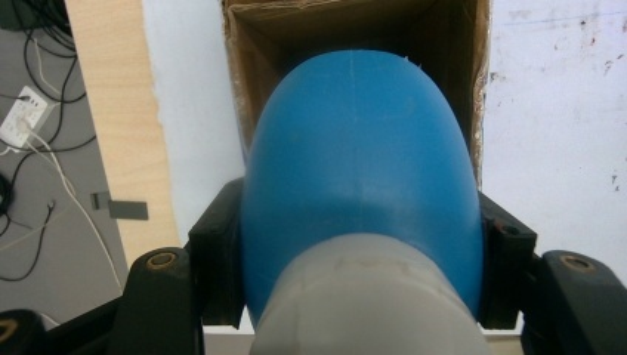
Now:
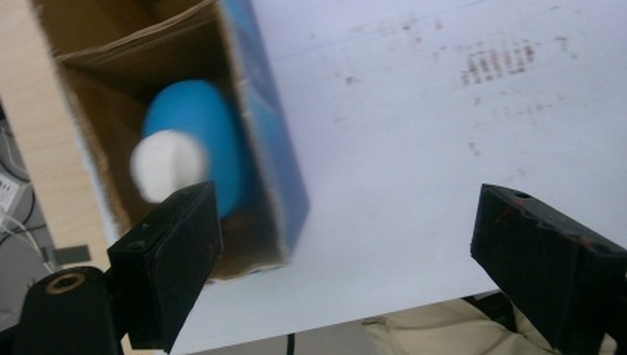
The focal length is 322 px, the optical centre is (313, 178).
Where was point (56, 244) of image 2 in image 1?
[112, 195]
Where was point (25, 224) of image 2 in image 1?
[50, 144]
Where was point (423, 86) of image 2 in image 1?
[580, 100]
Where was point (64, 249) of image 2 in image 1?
[120, 202]
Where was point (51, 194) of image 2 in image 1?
[113, 140]
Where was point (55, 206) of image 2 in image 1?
[117, 154]
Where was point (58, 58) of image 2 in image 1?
[232, 6]
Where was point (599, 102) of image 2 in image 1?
out of view
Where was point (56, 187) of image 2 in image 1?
[121, 133]
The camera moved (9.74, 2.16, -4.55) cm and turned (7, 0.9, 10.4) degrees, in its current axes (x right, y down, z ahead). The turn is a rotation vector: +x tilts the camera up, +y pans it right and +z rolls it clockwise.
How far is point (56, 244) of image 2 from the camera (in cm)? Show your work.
Match in image 1: (112, 195)
Lens distortion: small
Corrected for the turn = (112, 195) rotated by (-7, -0.9, -10.4) degrees = (111, 273)
Shift in x = 111 - 56 = 55 px
Pixels from centre = 111 - 313 = -202 px
Depth = (focal length · move right - pixels from centre · move ahead) / shift = (322 · 9.74 - (-202) · (-4.55)) / 55 = (3136.28 - 919.1) / 55 = 2217.18 / 55 = 40.3 cm
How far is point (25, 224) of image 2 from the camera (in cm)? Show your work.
Match in image 1: (50, 144)
Lens distortion: small
Corrected for the turn = (50, 144) rotated by (-7, -0.9, -10.4) degrees = (42, 232)
Shift in x = 42 - 25 = 17 px
Pixels from centre = 42 - 313 = -271 px
Depth = (focal length · move right - pixels from centre · move ahead) / shift = (322 · 9.74 - (-271) · (-4.55)) / 17 = (3136.28 - 1233.05) / 17 = 1903.23 / 17 = 112.0 cm
